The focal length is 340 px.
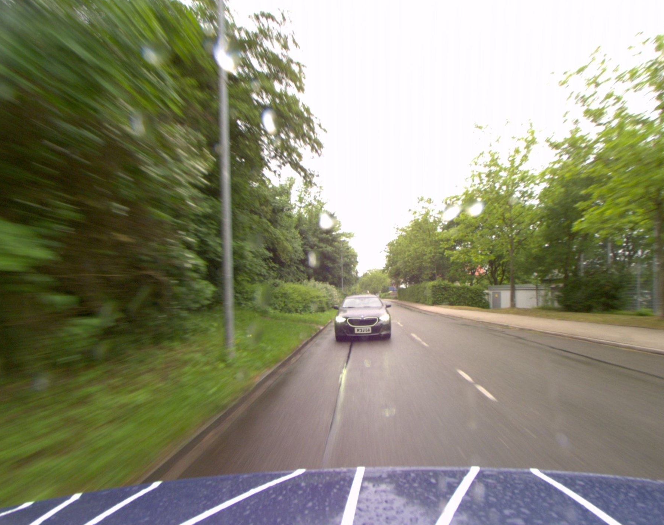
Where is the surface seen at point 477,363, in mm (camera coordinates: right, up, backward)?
(3282, -2257, -7162)

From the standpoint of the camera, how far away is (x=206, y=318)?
1210cm

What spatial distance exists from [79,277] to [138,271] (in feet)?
5.67

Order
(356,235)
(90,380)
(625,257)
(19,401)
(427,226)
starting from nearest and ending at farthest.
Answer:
(19,401)
(90,380)
(625,257)
(427,226)
(356,235)

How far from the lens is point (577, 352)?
8.22m

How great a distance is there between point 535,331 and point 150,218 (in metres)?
13.0

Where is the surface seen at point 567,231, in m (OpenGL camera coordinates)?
(13.79, 1.81, -18.83)

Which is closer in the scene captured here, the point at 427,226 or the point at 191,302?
the point at 191,302

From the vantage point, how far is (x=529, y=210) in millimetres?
18786

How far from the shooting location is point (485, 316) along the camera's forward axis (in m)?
18.8

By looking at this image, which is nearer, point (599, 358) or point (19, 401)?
point (19, 401)

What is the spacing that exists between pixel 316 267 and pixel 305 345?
2832cm

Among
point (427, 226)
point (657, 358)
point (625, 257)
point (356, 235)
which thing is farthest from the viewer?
point (356, 235)

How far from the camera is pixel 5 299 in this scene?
3.41 metres

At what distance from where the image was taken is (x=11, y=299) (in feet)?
11.0

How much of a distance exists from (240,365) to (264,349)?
1602 millimetres

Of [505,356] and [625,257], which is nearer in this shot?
[505,356]

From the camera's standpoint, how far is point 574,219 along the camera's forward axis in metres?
16.9

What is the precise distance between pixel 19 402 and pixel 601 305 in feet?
70.5

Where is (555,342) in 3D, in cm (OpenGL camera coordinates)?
(710, -251, -992)

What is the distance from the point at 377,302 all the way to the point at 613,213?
8.08 m

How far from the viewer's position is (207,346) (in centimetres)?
872

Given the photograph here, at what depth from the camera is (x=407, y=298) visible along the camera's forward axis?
54803 millimetres
